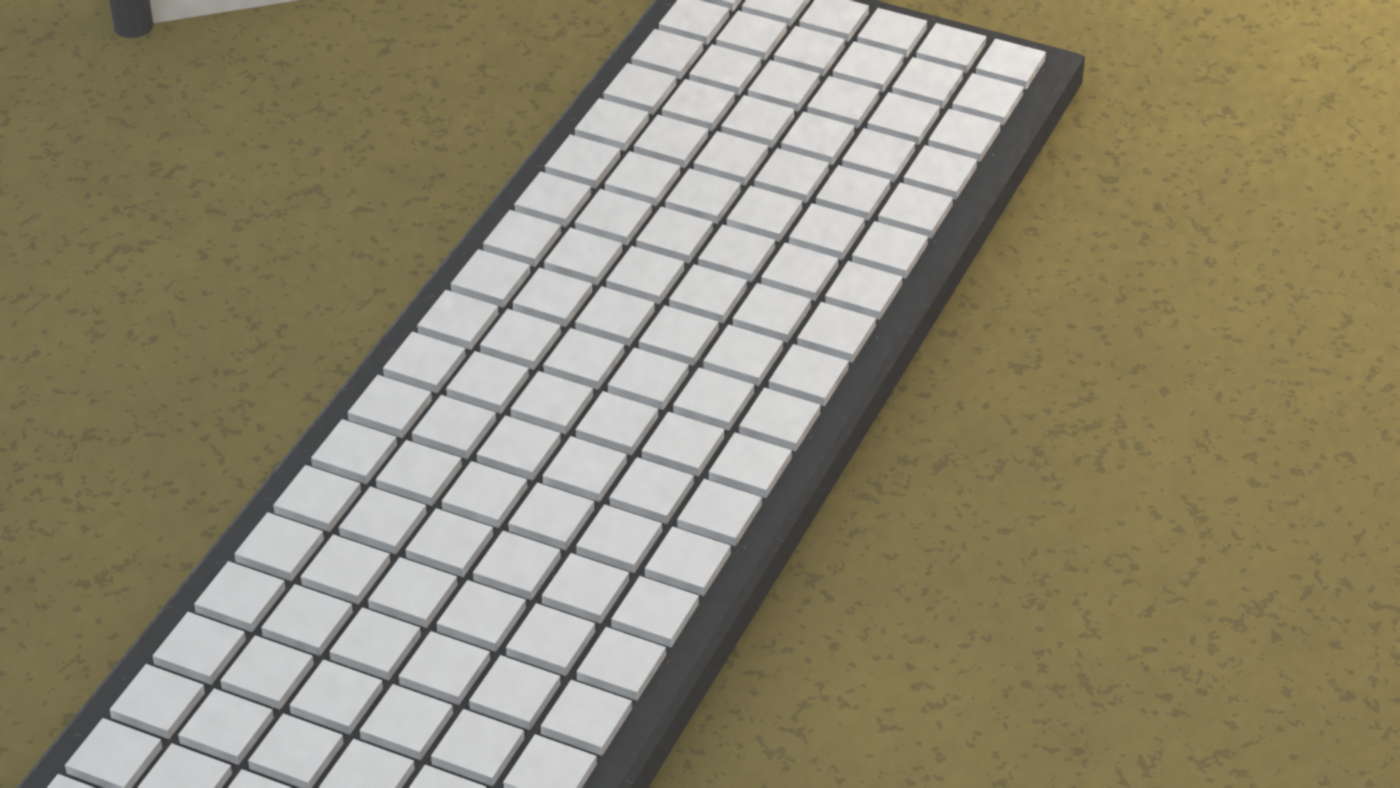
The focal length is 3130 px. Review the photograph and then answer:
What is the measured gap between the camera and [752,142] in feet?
2.96

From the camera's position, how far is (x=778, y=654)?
0.78 m

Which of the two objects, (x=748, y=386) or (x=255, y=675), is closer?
(x=255, y=675)

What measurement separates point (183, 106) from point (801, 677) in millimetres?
294

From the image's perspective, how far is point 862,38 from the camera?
93.9 cm

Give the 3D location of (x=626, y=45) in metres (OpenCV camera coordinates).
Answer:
(-0.022, -0.105, 0.941)

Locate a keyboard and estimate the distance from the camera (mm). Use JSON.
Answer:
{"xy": [592, 419], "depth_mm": 814}

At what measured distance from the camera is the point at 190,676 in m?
0.75

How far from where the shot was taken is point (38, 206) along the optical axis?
0.91 meters

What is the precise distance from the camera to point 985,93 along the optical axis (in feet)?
3.01

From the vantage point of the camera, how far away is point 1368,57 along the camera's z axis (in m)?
0.96

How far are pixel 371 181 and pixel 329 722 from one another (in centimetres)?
22.5

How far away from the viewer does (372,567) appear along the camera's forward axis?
0.78 metres

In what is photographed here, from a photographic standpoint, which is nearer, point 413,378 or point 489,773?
point 489,773

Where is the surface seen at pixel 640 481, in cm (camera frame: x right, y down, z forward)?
(-1.5, 2.2, 79.7)

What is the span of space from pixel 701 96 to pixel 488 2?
99mm

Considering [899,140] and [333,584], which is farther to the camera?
[899,140]

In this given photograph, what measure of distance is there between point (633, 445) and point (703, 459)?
0.062 feet
